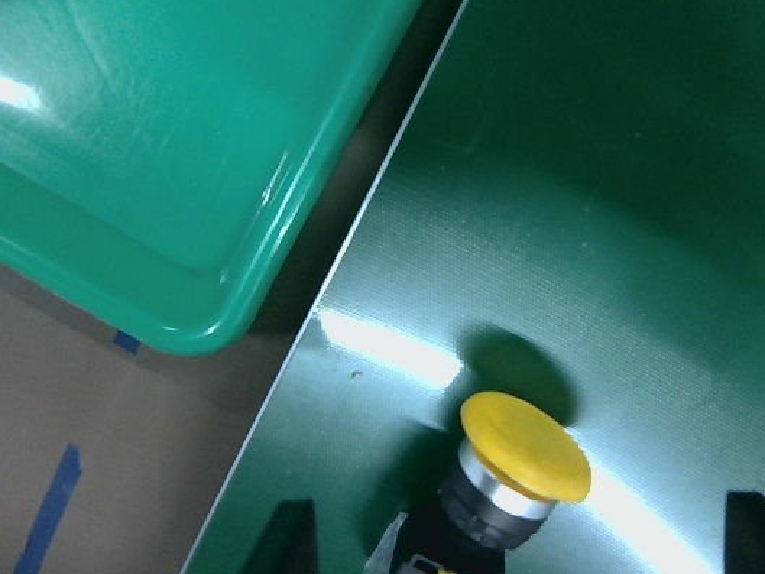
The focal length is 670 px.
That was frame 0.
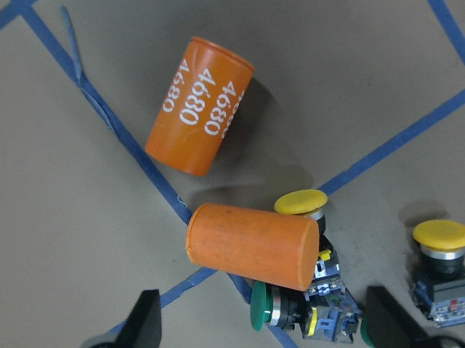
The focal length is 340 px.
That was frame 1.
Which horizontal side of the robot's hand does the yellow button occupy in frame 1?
right
